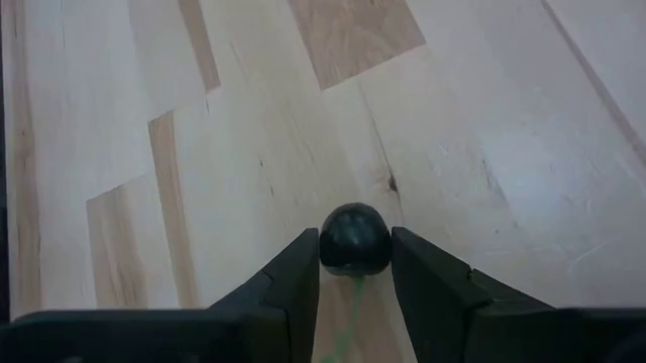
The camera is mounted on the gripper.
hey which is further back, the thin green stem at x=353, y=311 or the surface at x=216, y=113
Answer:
The surface at x=216, y=113
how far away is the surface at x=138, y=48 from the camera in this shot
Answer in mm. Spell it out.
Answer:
One hundred seventy-seven millimetres
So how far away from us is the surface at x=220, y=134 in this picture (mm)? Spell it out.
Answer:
One hundred forty-nine millimetres
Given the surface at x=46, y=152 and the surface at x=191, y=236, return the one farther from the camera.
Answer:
The surface at x=46, y=152
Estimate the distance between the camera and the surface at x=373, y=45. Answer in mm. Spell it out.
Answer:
One hundred thirty-seven millimetres
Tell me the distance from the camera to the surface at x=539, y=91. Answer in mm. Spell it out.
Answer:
One hundred fifteen millimetres
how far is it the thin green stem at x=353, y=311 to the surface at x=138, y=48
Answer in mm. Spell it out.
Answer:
One hundred seventy-three millimetres
